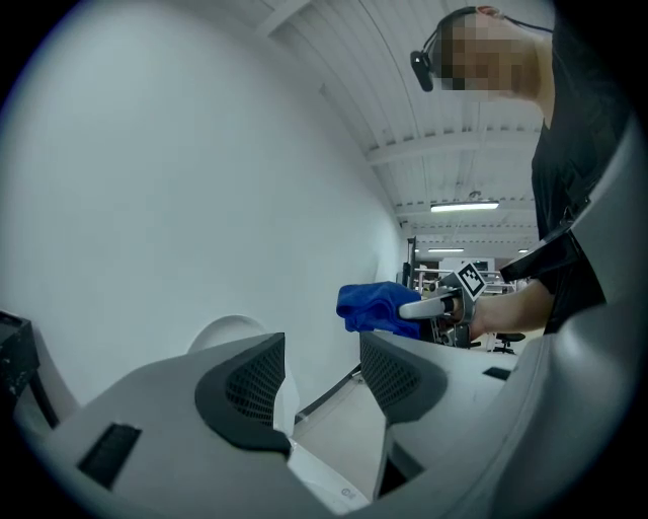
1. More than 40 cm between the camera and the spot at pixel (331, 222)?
Yes.
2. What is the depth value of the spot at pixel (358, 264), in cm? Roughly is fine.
Approx. 140 cm.
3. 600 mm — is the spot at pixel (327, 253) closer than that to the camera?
No.
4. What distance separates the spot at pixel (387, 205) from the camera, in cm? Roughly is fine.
Approx. 243 cm.
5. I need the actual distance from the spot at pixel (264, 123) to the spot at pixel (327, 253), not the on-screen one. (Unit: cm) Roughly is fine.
Approx. 82 cm.
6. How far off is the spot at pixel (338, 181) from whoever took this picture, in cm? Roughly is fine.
Approx. 113 cm.
